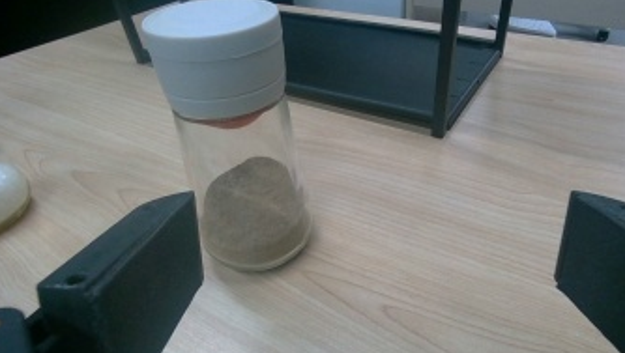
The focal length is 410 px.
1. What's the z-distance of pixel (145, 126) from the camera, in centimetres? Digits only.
44.5
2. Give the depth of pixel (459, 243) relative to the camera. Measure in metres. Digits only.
0.284
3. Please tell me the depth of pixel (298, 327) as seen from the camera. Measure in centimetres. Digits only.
23.9
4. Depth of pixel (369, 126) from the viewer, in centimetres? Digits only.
42.0
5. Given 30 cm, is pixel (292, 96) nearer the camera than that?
no
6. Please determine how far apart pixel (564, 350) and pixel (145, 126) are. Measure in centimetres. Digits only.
41.9
